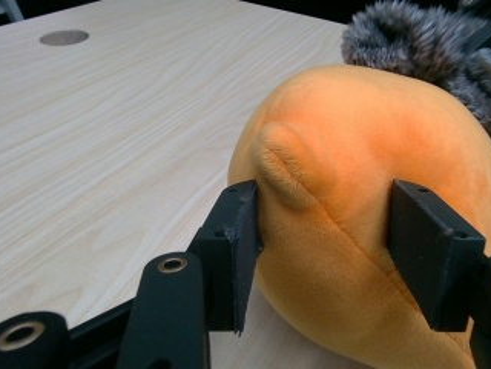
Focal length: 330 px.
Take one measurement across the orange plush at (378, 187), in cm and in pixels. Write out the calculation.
Physical size ≈ 9.0 cm
Endpoints: (324, 347), (415, 81)
Apparent size = √((415 − 324)² + (347 − 81)²) = 281 px
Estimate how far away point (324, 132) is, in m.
0.091
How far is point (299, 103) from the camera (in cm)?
9.7
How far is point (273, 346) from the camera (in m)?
0.149
